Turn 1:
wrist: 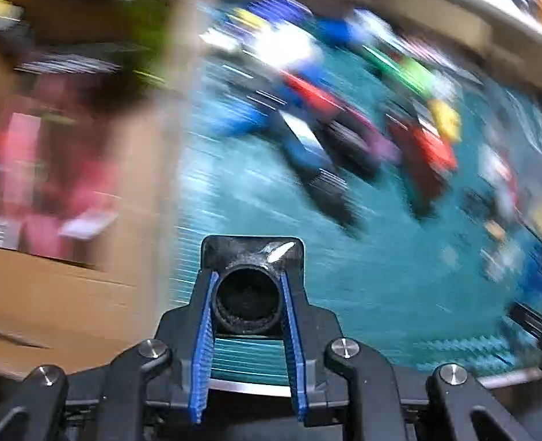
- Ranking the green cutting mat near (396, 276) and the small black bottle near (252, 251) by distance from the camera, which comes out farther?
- The green cutting mat
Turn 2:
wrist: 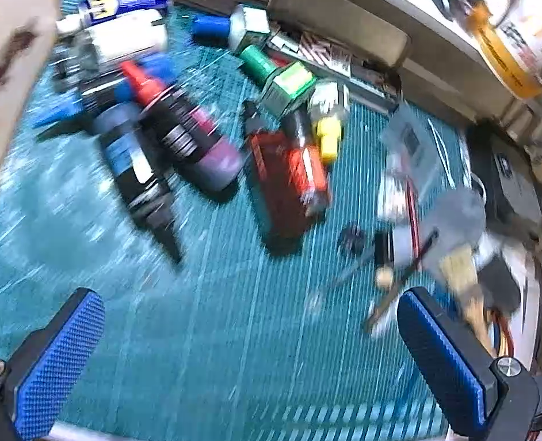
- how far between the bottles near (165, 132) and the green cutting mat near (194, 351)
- 18 cm
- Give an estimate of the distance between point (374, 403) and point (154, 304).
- 24 cm
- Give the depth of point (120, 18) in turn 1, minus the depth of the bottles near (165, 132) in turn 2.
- 5 cm
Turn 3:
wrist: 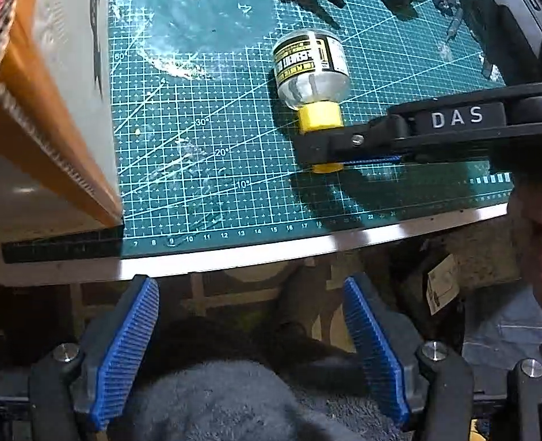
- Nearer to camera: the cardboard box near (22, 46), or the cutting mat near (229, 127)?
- The cardboard box
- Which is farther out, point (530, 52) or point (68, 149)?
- Point (530, 52)
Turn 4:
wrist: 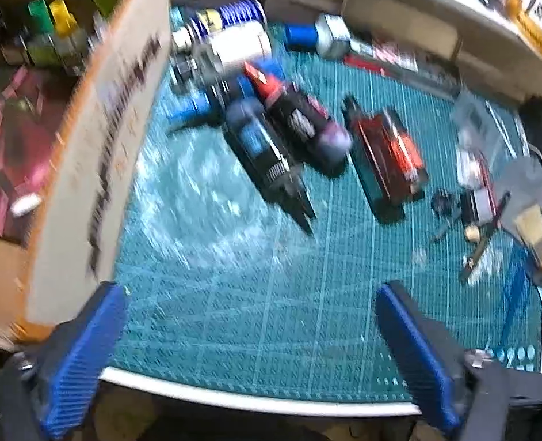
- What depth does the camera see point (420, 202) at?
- 38 cm
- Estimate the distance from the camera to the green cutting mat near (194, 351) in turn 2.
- 27 cm
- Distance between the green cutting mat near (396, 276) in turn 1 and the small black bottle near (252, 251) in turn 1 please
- 28 cm
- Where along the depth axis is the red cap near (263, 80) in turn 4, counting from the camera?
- 33 cm
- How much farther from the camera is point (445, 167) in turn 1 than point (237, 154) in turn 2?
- 9 cm
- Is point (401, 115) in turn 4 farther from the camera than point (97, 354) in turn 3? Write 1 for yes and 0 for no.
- 1
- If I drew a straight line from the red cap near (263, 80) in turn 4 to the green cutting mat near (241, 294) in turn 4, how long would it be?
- 20 cm
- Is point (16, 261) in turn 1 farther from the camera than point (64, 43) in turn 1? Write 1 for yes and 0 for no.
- 0
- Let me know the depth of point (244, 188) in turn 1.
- 36 cm
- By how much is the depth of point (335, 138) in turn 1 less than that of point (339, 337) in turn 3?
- 66 cm
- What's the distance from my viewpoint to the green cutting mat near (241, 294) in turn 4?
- 31 cm
